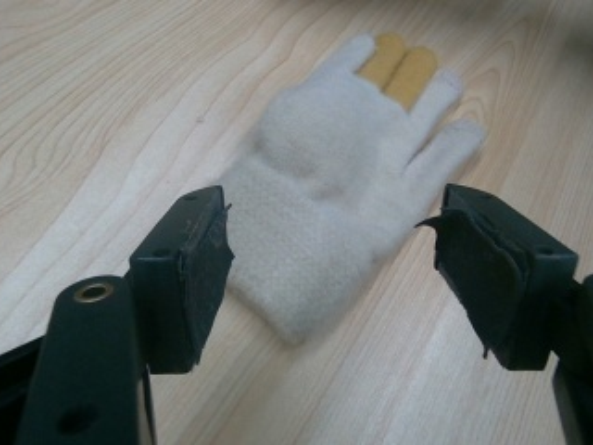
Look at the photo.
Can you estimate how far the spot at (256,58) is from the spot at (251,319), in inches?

Approx. 6.1 inches.

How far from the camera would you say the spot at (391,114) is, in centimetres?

Approx. 21.5 centimetres.

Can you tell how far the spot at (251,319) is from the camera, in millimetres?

Approx. 166 millimetres.

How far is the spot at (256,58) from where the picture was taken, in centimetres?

Approx. 23.9 centimetres.

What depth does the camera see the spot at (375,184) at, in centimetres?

Approx. 20.3 centimetres.

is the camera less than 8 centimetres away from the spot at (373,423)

Nope.

